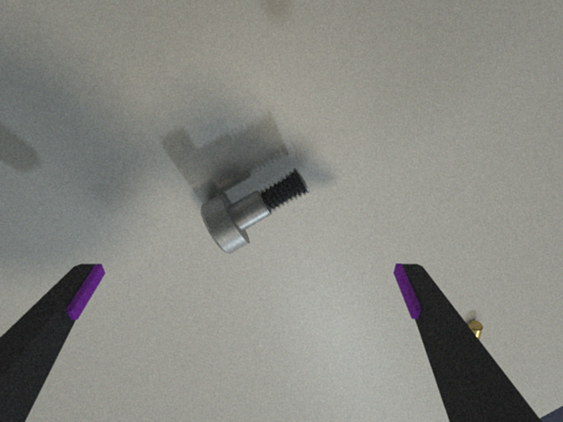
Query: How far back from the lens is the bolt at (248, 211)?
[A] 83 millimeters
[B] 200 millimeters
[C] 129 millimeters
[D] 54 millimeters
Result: C
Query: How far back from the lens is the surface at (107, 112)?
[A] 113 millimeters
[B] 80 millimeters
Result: A
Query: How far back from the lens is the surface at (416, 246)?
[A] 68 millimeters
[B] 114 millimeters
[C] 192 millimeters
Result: C
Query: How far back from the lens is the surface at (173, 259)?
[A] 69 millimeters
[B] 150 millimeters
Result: B
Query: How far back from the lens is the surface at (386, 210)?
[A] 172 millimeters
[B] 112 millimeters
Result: A
